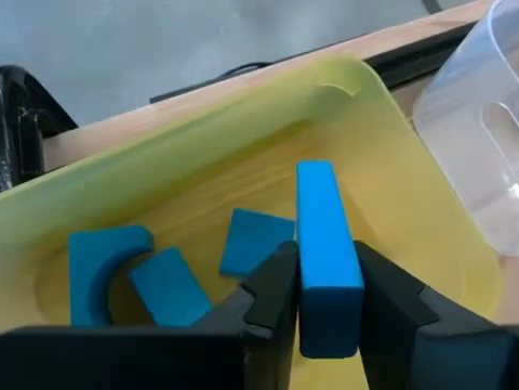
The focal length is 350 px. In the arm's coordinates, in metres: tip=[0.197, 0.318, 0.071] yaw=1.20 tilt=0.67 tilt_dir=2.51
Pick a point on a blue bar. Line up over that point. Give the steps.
Blue bar: at (324, 255)
Going straight down, the gripper lands at: (326, 259)
Error right in the image ≈ -0.007 m
Error up in the image ≈ -0.003 m
Image right, in the arm's axes = (cos(yaw), sin(yaw)) = (cos(1.20), sin(1.20)) = (0.362, 0.932)
Image up, in the arm's axes = (-sin(yaw), cos(yaw)) = (-0.932, 0.362)
Move = error right * image right + error up * image up = -0.007 * (0.362, 0.932) + (-0.003) * (-0.932, 0.362) = (0.000, -0.008) m
New position = tip + move = (0.197, 0.318) + (0.000, -0.008) = (0.197, 0.310) m
Distance to move = sqrt(0.000^2 + (-0.008)^2) = 0.008 m
Lined up before moving (within 0.02 m)? 0.008 < 0.02, so yes
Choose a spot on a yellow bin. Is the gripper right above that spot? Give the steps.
Yellow bin: at (422, 206)
Going straight down, the gripper lands at: (326, 259)
Error right in the image ≈ 0.058 m
Error up in the image ≈ 0.030 m
Image right, in the arm's axes = (cos(yaw), sin(yaw)) = (cos(1.20), sin(1.20)) = (0.362, 0.932)
Image up, in the arm's axes = (-sin(yaw), cos(yaw)) = (-0.932, 0.362)
Move = error right * image right + error up * image up = 0.058 * (0.362, 0.932) + 0.030 * (-0.932, 0.362) = (-0.007, 0.065) m
New position = tip + move = (0.197, 0.318) + (-0.007, 0.065) = (0.190, 0.383) m
Distance to move = sqrt((-0.007)^2 + 0.065^2) = 0.065 m
Lined up (within 0.02 m)? 0.065 >= 0.02, so no
